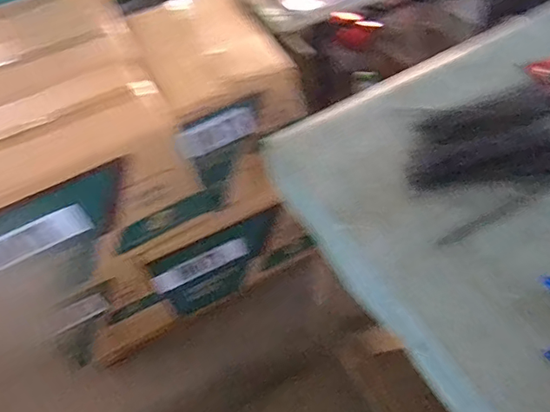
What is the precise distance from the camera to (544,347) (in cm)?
45.2

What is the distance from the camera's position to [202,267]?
1.30 m

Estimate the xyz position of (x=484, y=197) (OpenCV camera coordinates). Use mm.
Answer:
(249, -10, 568)

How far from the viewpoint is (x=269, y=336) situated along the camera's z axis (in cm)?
153.6

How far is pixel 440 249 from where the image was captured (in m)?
0.55

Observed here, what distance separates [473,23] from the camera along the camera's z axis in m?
1.51

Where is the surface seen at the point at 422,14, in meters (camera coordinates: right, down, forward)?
(0.489, -0.636, 1.583)

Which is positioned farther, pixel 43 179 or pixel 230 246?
pixel 230 246

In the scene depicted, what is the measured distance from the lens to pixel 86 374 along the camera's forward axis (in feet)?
4.69

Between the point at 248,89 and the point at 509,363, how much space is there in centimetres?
74.8

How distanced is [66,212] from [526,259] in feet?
2.79

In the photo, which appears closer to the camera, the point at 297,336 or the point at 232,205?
the point at 232,205

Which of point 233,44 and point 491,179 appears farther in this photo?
point 233,44

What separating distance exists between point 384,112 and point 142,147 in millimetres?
534

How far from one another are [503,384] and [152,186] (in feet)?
2.66

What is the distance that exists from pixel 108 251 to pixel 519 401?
2.984 feet

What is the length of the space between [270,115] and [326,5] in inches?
12.26

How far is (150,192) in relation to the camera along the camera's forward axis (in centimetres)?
108.9

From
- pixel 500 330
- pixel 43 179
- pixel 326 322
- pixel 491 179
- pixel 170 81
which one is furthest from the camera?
pixel 326 322

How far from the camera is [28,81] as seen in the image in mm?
1136

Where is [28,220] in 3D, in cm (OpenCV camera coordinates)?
(-44.7, 2.4, 100.7)

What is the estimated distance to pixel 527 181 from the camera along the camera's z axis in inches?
22.45

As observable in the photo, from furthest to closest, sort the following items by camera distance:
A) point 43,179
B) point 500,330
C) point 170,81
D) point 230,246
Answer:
point 230,246
point 170,81
point 43,179
point 500,330
